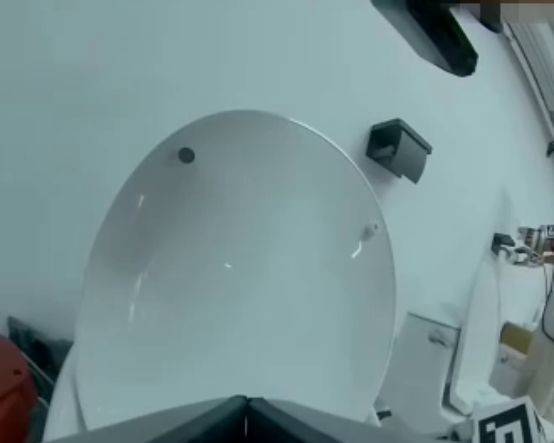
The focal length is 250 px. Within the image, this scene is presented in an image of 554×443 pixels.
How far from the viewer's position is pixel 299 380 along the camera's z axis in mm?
252

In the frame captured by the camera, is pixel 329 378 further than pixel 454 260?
No

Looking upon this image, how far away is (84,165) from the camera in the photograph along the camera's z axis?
44.0 cm

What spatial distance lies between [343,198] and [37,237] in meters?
0.575

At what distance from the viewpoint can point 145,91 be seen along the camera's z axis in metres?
0.488

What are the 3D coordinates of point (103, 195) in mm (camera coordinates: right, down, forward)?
(-351, -67, 458)

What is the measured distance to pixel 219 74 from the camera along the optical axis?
55.6 centimetres

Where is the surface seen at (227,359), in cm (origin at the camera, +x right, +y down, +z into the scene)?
(-4.6, 13.1, 21.4)

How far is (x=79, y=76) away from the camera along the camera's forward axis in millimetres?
423

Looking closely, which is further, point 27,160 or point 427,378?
point 427,378

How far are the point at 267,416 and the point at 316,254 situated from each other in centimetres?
22.3

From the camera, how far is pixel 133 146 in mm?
483

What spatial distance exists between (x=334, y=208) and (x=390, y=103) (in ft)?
2.235

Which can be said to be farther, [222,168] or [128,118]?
[128,118]

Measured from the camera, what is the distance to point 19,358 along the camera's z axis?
0.214m

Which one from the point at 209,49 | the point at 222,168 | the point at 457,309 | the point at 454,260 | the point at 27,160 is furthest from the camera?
the point at 454,260

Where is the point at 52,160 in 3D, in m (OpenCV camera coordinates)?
(-0.444, -0.148, 0.409)

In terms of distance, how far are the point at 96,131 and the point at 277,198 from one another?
0.439m

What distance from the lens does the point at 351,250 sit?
31.6cm

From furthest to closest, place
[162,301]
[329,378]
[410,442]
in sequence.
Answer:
[329,378]
[162,301]
[410,442]

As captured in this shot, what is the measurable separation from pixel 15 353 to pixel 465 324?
3.205 feet

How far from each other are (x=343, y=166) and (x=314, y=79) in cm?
46.3

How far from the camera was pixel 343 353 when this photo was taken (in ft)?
0.935
